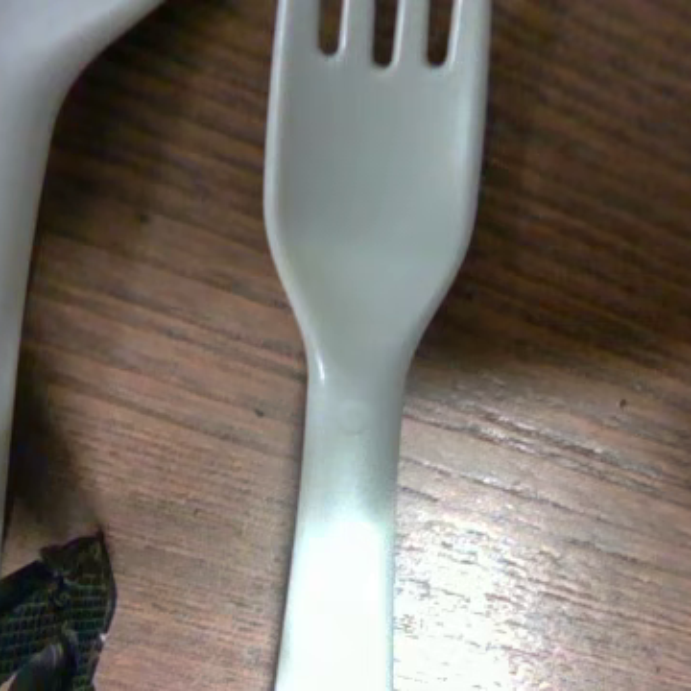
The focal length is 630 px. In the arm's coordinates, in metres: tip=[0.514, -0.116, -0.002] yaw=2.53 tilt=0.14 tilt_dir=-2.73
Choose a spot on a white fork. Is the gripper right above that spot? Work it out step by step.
White fork: at (375, 127)
Going straight down, the gripper lands at: (408, 554)
Gap right in the picture ≈ -0.005 m
Gap up in the picture ≈ 0.064 m
Picture right, in the arm's axes = (cos(yaw), sin(yaw)) = (cos(2.53), sin(2.53)) = (-0.819, 0.574)
Picture up, in the arm's axes = (-sin(yaw), cos(yaw)) = (-0.574, -0.819)
Move = gap right * picture right + gap up * picture up = -0.005 * (-0.819, 0.574) + 0.064 * (-0.574, -0.819) = (-0.033, -0.055) m
New position = tip + move = (0.514, -0.116) + (-0.033, -0.055) = (0.481, -0.171) m
Length of the move = sqrt((-0.033)^2 + (-0.055)^2) = 0.064 m
Lined up (within 0.02 m)? 0.064 >= 0.02, so no
